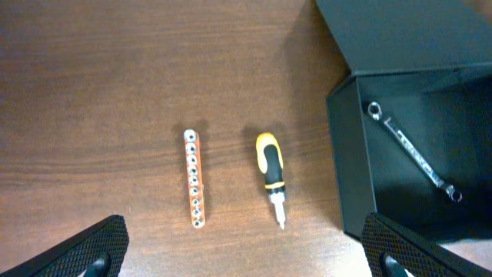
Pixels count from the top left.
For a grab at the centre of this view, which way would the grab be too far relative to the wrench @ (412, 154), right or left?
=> left
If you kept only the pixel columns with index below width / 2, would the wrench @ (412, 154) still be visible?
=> no
